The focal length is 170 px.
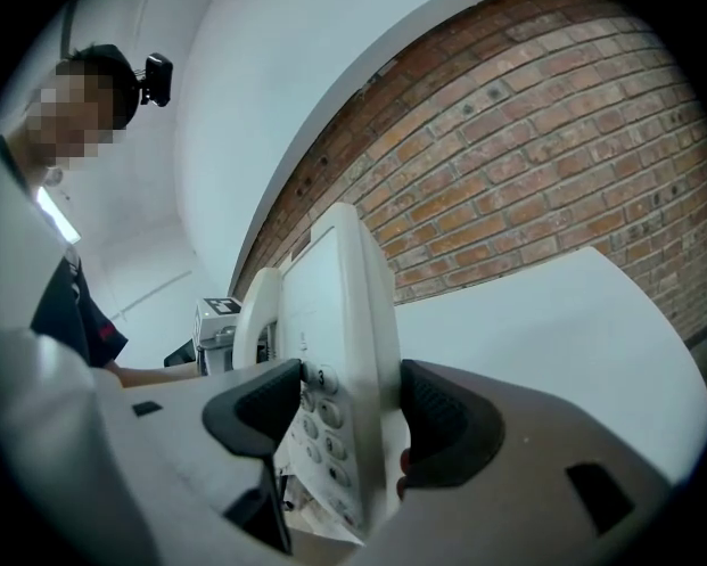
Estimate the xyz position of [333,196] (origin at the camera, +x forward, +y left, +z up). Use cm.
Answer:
(60.7, 7.7, 32.7)

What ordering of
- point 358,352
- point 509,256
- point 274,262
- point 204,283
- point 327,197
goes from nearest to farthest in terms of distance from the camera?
point 358,352
point 509,256
point 327,197
point 274,262
point 204,283

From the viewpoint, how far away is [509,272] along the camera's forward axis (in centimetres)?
40.2

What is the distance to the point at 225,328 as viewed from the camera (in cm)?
19.4

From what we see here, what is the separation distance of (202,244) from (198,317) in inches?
82.78

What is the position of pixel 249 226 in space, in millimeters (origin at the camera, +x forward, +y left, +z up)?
(773, 526, 287)

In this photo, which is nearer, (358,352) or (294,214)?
(358,352)

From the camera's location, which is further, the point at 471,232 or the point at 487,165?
the point at 471,232

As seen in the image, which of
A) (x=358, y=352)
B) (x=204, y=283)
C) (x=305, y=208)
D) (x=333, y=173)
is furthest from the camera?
(x=204, y=283)

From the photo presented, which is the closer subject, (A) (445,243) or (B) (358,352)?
(B) (358,352)

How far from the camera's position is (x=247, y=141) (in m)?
0.494

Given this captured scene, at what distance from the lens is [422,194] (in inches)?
17.43

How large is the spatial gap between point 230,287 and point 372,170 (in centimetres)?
185.1

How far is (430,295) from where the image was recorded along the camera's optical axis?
58.7 cm

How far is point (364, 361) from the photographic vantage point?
71mm

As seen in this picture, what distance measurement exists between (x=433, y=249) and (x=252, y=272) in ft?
4.733

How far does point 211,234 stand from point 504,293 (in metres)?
1.875

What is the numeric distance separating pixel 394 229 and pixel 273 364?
0.545 metres

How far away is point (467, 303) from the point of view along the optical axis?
451 millimetres

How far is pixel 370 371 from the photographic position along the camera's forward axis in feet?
0.231

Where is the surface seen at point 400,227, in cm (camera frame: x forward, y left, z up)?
(53.0, -15.1, 18.0)

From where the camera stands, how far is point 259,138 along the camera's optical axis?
460 millimetres

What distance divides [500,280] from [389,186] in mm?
435
